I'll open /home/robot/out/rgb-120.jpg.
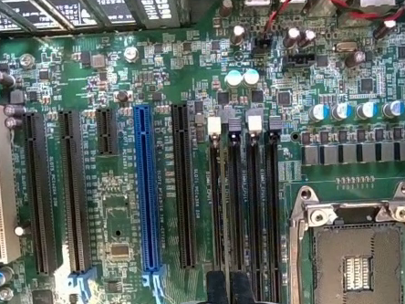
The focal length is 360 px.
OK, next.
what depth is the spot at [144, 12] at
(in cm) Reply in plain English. I'd say 18.4 cm.
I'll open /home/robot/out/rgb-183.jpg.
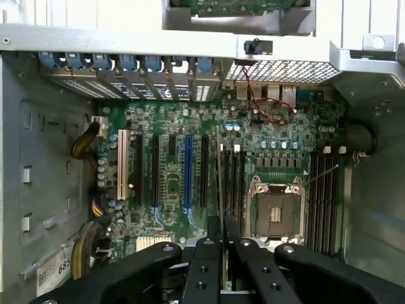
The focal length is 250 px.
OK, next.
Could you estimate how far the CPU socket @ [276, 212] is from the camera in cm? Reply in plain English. The depth is 32.9 cm.
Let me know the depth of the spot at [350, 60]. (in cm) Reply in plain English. Depth: 18.9 cm.
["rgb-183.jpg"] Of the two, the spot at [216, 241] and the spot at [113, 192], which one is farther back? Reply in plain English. The farther one is the spot at [113, 192].
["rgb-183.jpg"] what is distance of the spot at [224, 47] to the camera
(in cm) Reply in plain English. I'd say 16.9 cm.
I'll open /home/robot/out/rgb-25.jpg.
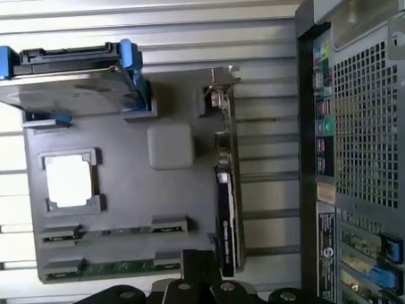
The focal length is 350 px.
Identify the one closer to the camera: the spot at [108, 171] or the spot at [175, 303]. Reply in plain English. The spot at [175, 303], it seems.
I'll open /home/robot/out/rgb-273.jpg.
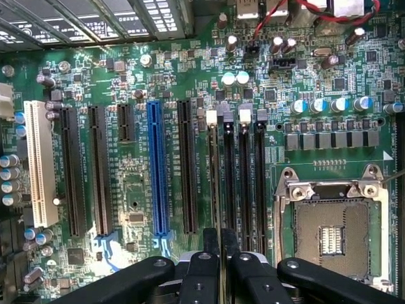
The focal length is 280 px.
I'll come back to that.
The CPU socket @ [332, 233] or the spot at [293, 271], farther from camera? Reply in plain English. The CPU socket @ [332, 233] is farther.
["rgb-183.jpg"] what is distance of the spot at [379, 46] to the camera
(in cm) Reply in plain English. Maybe 19.0 cm.
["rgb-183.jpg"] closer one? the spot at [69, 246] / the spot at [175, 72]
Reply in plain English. The spot at [175, 72] is nearer.
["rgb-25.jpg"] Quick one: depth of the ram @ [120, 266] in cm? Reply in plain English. Maybe 34.6 cm.
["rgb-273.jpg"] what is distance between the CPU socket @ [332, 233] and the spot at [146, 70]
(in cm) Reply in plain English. Looks like 17.1 cm.
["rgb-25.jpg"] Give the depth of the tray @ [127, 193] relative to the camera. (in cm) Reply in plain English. The camera is 35.4 cm from the tray @ [127, 193].
